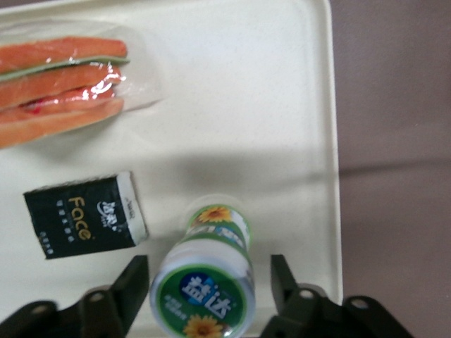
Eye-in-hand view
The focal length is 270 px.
<question>How wide must the gripper open to fit around the black packet? Use a full sentence.</question>
<answer>To grasp the black packet, the gripper must open about 5.2cm.</answer>
<question>I need the length of the black packet. Use a full sentence.</question>
<answer>Physically, the black packet is about 7.4cm in length.</answer>
<question>I want to know how far the black packet at (x=85, y=215) is from the wrapped sandwich at (x=60, y=84). Use a full sentence.</question>
<answer>The segment joining the black packet and the wrapped sandwich has a length of 8.9cm.</answer>
<question>How far do you reckon the cream tray at (x=246, y=105) is from the green gum at (x=205, y=282)? Use a full sentence.</question>
<answer>In the real scene, the cream tray and the green gum are separated by 12.1cm, point to point.</answer>
